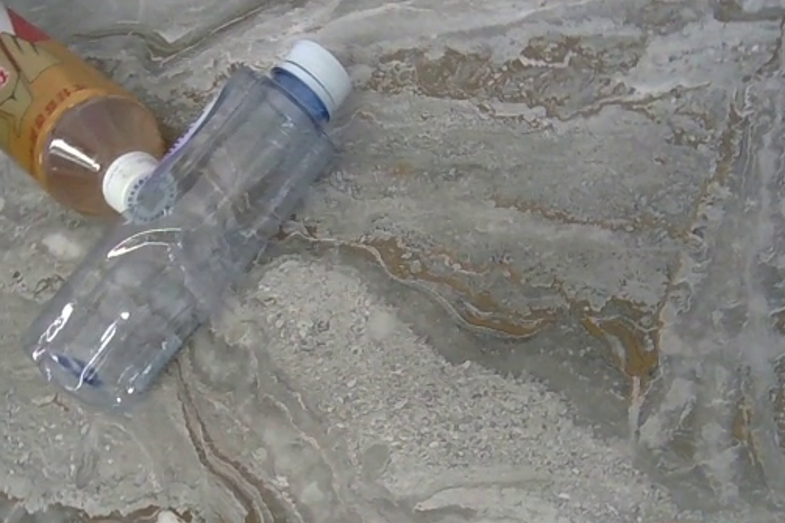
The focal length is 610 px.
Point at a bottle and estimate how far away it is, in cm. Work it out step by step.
Position in the image: (88, 141)
Opposite edges: (10, 155), (80, 57)
Size in the image = √((80 - 10)² + (155 - 57)²) = 120 px
Real size ≈ 6.0 cm
Depth = focal length · real size / size in the image = 610 · 6.0 / 120 = 30.5 cm
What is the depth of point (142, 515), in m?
0.265
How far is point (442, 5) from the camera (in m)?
0.298
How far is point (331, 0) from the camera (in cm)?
32.9
